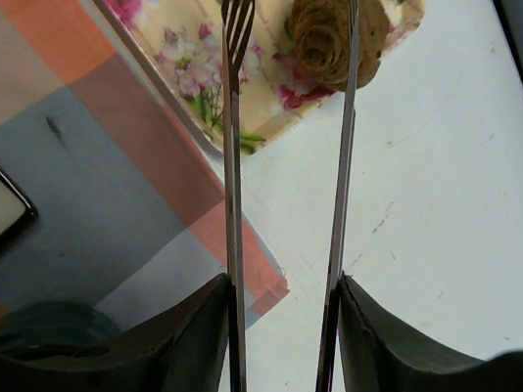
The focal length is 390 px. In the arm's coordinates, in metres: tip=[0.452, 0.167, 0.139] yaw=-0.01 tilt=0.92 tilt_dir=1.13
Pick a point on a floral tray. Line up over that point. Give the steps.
Floral tray: at (176, 33)
Going straight down, the gripper lands at: (204, 252)
Gap right in the picture ≈ -0.017 m
Gap up in the picture ≈ 0.135 m
Picture right, in the arm's axes = (cos(yaw), sin(yaw)) = (cos(-0.01), sin(-0.01)) = (1.000, -0.010)
Picture up, in the arm's axes = (-sin(yaw), cos(yaw)) = (0.010, 1.000)
Move = gap right × picture right + gap up × picture up = -0.017 × (1.000, -0.010) + 0.135 × (0.010, 1.000) = (-0.016, 0.135) m
Target = tip + move = (0.452, 0.167) + (-0.016, 0.135) = (0.436, 0.302) m
Length of the move = √((-0.016)² + 0.135²) = 0.136 m
Already lined up (within 0.02 m)? 0.136 ≥ 0.02, so no
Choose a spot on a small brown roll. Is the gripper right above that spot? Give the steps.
Small brown roll: at (320, 23)
Going straight down, the gripper lands at: (204, 252)
Gap right in the picture ≈ 0.049 m
Gap up in the picture ≈ 0.131 m
Picture right, in the arm's axes = (cos(yaw), sin(yaw)) = (cos(-0.01), sin(-0.01)) = (1.000, -0.010)
Picture up, in the arm's axes = (-sin(yaw), cos(yaw)) = (0.010, 1.000)
Move = gap right × picture right + gap up × picture up = 0.049 × (1.000, -0.010) + 0.131 × (0.010, 1.000) = (0.050, 0.131) m
Target = tip + move = (0.452, 0.167) + (0.050, 0.131) = (0.502, 0.298) m
Length of the move = √(0.050² + 0.131²) = 0.140 m
Lined up (within 0.02 m)? 0.140 ≥ 0.02, so no
